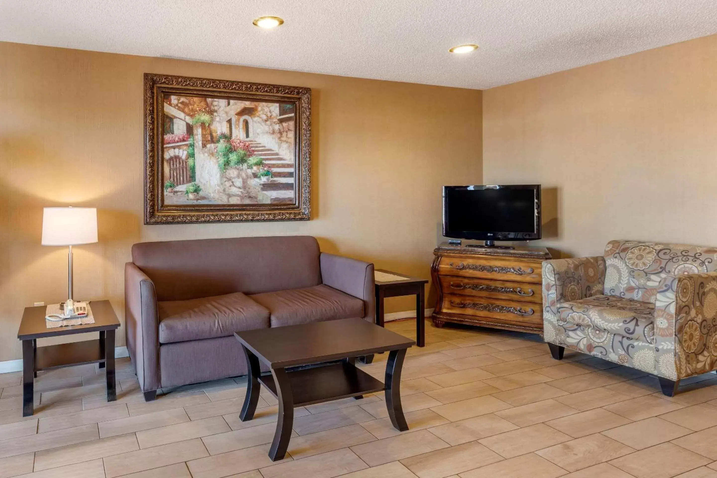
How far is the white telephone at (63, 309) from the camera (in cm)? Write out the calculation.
Edges: (46, 312), (87, 305)
Real size across the line of sight ≈ 25.2 cm
Size in the image = sqrt((87 - 46)^2 + (312 - 305)^2) = 42 px
Focal length ≈ 540 px
Distance = focal length * real size / size in the image = 540 * 25.2 / 42 = 324.0 cm
